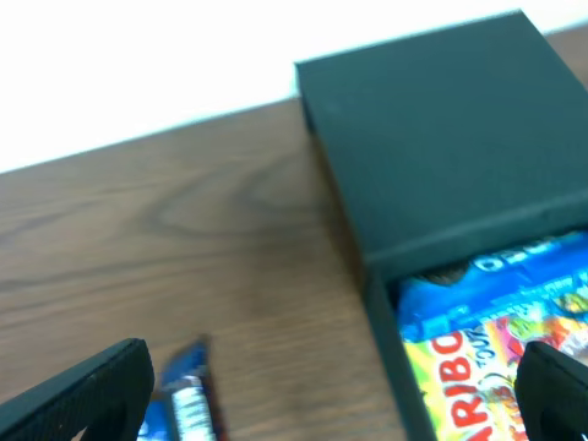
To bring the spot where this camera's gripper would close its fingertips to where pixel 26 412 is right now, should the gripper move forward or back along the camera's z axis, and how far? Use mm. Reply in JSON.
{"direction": "back", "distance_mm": 30}

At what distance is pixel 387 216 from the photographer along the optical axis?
0.808ft

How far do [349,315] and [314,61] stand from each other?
20.2 centimetres

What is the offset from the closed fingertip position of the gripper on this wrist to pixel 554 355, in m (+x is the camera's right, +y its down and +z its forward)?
(0.047, -0.005, -0.017)

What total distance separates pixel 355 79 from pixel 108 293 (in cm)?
26.1

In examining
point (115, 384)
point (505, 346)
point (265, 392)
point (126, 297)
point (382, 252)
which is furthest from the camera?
point (126, 297)

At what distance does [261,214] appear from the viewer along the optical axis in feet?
1.151

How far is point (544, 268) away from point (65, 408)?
26.9 centimetres

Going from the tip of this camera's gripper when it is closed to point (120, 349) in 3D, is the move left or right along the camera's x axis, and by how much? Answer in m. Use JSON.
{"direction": "left", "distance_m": 0.045}

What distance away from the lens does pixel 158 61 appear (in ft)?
1.251

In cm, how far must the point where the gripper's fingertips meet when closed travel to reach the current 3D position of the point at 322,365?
20.6

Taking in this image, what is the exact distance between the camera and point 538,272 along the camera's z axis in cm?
24.6

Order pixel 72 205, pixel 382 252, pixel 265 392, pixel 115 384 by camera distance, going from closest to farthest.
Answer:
pixel 115 384
pixel 382 252
pixel 265 392
pixel 72 205

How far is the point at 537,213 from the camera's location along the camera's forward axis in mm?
237

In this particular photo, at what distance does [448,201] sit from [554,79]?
141 millimetres

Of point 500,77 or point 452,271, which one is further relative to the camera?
point 500,77

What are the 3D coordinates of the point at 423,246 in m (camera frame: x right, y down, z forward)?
(0.079, 0.016, 0.237)

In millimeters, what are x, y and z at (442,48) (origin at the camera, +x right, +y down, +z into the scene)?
(120, -139, 310)

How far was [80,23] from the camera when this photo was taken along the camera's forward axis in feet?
1.123

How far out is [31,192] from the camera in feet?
1.284

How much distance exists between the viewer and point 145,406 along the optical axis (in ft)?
0.326

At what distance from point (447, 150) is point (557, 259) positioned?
10.4 cm

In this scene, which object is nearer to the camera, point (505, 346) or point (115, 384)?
point (115, 384)

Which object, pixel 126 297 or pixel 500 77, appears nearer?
pixel 500 77

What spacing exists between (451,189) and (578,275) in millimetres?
104

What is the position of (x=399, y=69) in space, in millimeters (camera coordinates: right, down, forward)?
(83, -118, 304)

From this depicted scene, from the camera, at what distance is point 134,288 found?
33.4 centimetres
